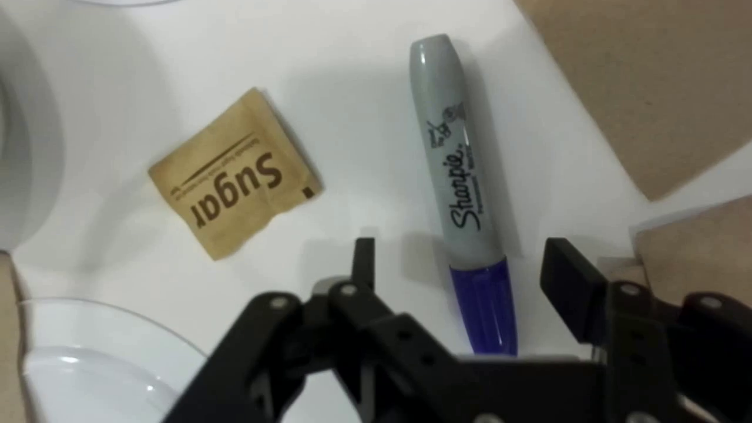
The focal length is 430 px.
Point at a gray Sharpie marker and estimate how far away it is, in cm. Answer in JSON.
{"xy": [458, 181], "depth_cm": 16.1}
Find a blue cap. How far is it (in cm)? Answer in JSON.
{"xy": [486, 305], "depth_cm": 17.3}
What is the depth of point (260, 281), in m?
0.196
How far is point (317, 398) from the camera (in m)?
0.215
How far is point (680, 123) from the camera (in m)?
0.157
